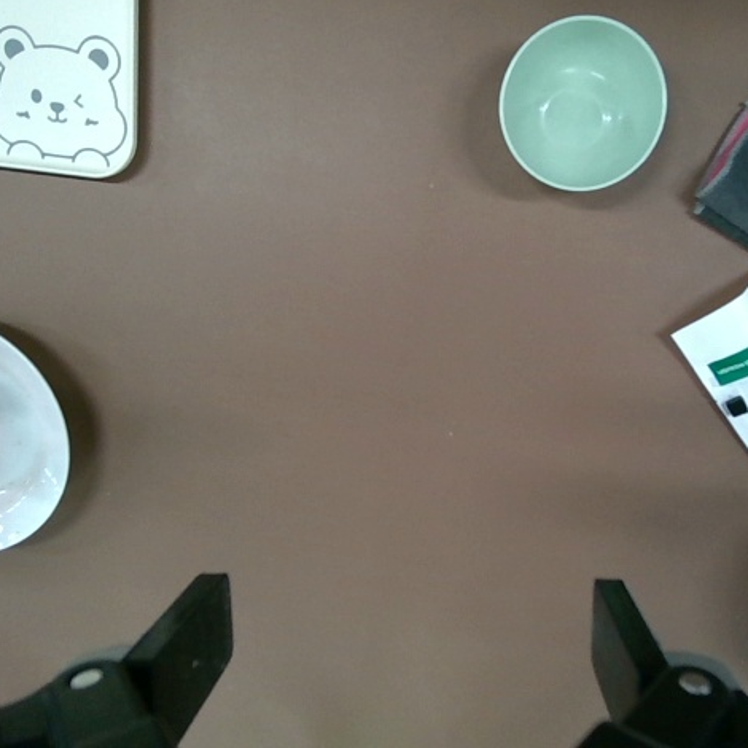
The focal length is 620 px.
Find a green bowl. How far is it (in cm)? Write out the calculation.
Location: (583, 94)
Opposite edges: (500, 103), (666, 103)
Size in the image = 666 − 500 = 166 px
Actual size ≈ 12.1 cm
Depth = focal length × actual size / size in the image = 620 × 12.1 / 166 = 45.2 cm
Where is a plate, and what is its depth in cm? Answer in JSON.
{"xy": [5, 430], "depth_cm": 56.6}
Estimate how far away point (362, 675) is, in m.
0.610
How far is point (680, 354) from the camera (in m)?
0.532
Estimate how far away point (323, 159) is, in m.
0.512
